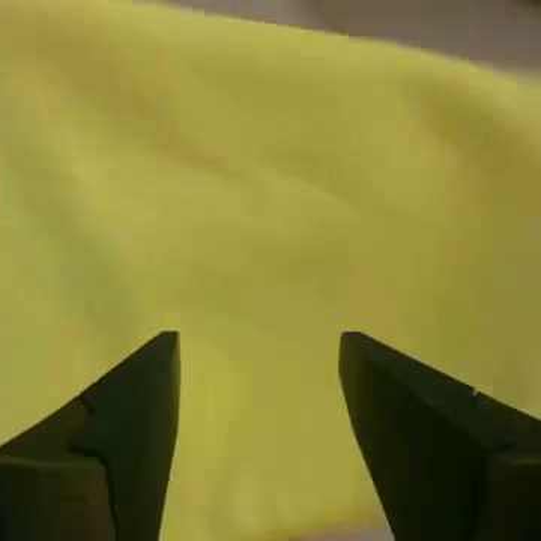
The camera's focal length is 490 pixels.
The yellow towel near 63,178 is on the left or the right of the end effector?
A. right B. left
B
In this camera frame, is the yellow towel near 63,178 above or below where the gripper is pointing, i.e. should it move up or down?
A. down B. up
B
